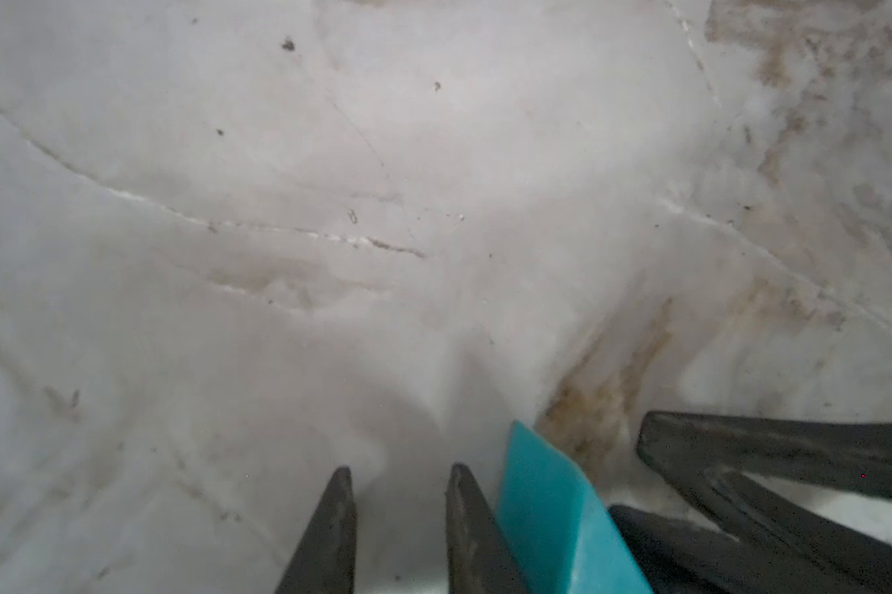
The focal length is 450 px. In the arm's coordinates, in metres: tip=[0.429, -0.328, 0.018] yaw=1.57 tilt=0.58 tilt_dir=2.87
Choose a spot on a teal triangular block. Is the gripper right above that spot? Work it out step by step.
Teal triangular block: pixel (548, 517)
Going straight down, the gripper lands at: (399, 483)
Offset right in the picture ≈ 0.024 m
Offset up in the picture ≈ 0.001 m
Picture right, in the arm's axes = (cos(yaw), sin(yaw)) = (cos(1.57), sin(1.57)) = (0.001, 1.000)
Picture up, in the arm's axes = (-sin(yaw), cos(yaw)) = (-1.000, 0.001)
Move = offset right × picture right + offset up × picture up = 0.024 × (0.001, 1.000) + 0.001 × (-1.000, 0.001) = (-0.001, 0.024) m
Target = tip + move = (0.429, -0.328) + (-0.001, 0.024) = (0.428, -0.304) m
Length of the move = √((-0.001)² + 0.024²) = 0.024 m
Lined up (within 0.02 m)? 0.024 ≥ 0.02, so no
